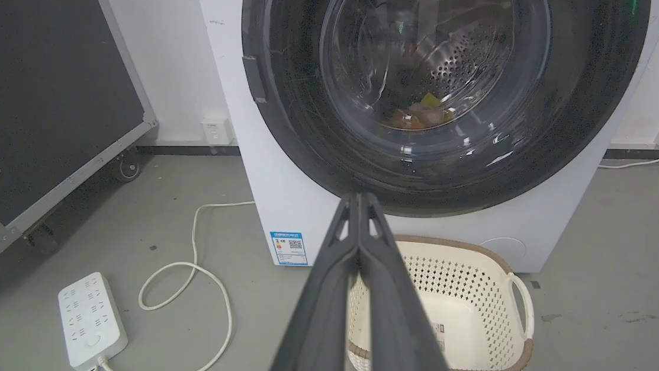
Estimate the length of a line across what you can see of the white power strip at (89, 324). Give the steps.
True span ~ 11.1 cm
Endpoints: (64, 333), (118, 315)
Span in the image = sqrt((118 - 64)**2 + (333 - 315)**2) = 57 px
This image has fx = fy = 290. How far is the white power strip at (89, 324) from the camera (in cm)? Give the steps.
Depth = focal length * true span / span in the image = 290 * 11.1 / 57 = 56.5 cm
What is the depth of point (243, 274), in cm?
70.4
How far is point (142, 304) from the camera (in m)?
0.645
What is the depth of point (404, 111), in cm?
47.9
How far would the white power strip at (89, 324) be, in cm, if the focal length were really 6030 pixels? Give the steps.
Depth = focal length * true span / span in the image = 6030 * 11.1 / 57 = 1174.3 cm
